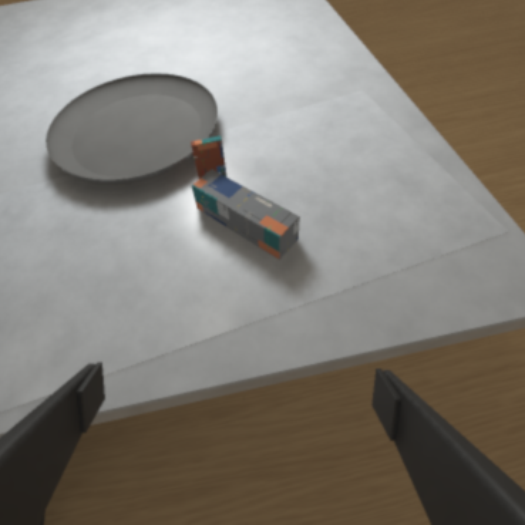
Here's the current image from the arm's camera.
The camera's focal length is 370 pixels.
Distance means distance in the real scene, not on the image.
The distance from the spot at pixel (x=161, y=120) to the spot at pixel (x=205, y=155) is 6.8 inches.
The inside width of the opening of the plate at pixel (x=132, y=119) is 9.7 inches.
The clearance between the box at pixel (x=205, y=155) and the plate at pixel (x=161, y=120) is 1.2 inches.
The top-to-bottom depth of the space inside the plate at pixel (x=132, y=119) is 0.8 inches.
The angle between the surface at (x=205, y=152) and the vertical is 0 deg.
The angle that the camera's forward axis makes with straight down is 34 deg.
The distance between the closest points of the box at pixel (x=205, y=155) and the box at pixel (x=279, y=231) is 0.3 inches.
